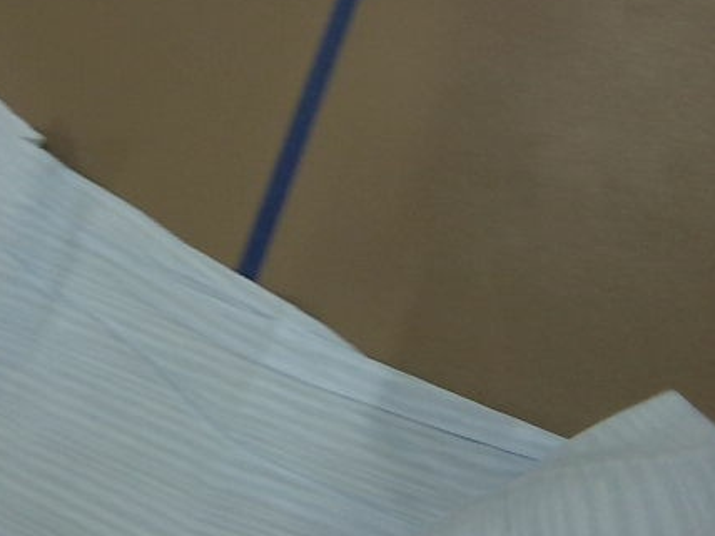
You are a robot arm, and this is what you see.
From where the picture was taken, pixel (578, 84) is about 30.9 cm away.
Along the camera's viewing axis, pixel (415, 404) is 28.9 cm out.
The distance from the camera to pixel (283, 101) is 32.7 cm.
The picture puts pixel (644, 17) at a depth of 31.1 cm.
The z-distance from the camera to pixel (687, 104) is 30.0 cm.
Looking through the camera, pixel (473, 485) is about 28.0 cm away.
